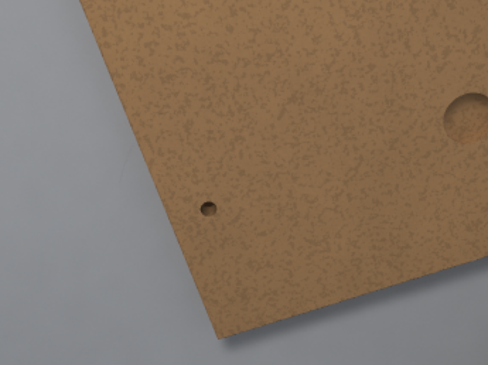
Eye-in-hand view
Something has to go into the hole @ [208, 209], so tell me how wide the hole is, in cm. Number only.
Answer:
0.4
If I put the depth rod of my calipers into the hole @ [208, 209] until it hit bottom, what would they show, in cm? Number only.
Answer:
0.6
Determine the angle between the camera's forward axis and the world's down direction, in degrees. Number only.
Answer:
24
